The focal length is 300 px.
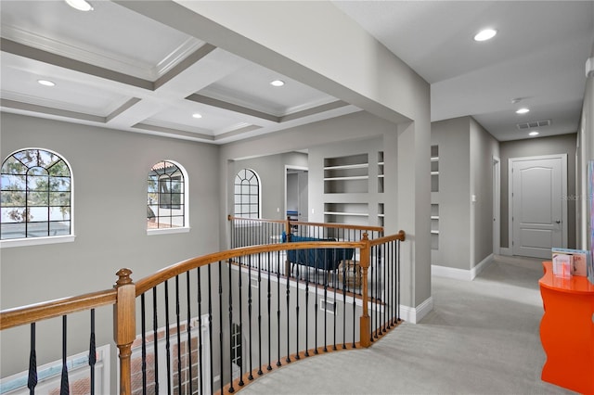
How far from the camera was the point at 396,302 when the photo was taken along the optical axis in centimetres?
330

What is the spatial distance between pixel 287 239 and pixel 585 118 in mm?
4104

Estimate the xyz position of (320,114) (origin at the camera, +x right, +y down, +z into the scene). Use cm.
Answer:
(34, -120, 439)

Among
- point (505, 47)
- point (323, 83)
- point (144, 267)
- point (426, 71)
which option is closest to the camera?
point (323, 83)

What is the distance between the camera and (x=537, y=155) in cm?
640

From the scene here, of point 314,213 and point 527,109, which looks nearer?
point 527,109

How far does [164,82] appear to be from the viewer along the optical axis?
319cm

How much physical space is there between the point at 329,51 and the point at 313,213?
16.3 ft

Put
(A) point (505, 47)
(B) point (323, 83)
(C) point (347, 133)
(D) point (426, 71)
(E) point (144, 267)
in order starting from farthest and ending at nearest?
(E) point (144, 267), (C) point (347, 133), (D) point (426, 71), (A) point (505, 47), (B) point (323, 83)

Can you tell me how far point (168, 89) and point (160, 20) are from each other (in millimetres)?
1987

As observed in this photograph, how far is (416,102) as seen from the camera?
128 inches

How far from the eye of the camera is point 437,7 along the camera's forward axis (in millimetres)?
2182

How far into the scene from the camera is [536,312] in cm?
349

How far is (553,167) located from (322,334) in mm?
5775

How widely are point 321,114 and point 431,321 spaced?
9.76 ft

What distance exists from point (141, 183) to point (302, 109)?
10.8ft

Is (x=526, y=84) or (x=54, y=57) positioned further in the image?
(x=526, y=84)

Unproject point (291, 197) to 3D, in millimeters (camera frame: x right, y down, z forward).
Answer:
(-183, 17, 10930)

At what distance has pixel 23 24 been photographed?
2.43 meters

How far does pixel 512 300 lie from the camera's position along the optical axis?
3.91 m

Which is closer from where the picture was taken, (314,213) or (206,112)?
(206,112)

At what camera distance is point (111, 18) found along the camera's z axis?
2.34 meters

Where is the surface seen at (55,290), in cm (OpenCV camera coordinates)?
(-370, 143, 465)
